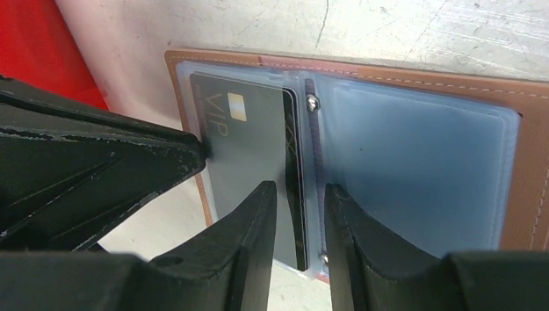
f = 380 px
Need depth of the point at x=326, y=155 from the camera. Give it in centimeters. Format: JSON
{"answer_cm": 13.8}
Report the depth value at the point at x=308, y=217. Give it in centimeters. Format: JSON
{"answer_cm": 15.6}
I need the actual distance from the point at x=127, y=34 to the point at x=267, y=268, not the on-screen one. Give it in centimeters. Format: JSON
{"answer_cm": 15.1}
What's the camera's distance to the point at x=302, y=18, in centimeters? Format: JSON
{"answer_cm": 12.7}
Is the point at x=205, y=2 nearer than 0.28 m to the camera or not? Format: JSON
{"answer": true}
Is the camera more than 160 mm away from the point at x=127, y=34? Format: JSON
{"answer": true}
